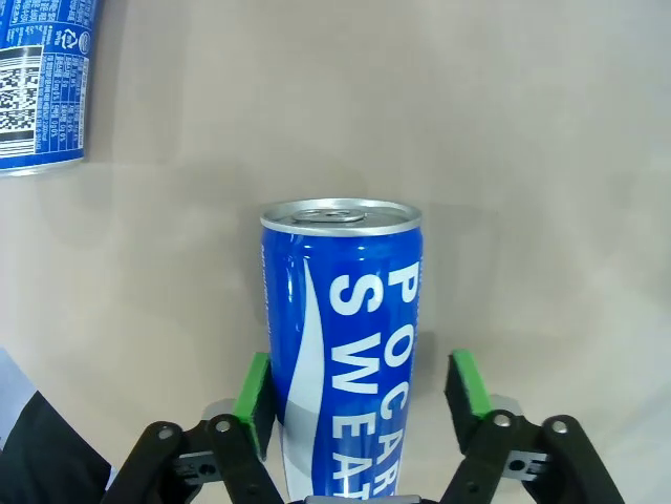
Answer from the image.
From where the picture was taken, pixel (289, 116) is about 5 inches away.
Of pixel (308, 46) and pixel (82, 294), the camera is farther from pixel (82, 294).
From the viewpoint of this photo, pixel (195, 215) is 6 inches away.
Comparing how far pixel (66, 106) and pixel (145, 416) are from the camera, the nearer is pixel (66, 106).
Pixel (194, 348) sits 7 inches from the camera.
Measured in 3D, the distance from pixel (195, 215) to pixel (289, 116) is 2 inches.
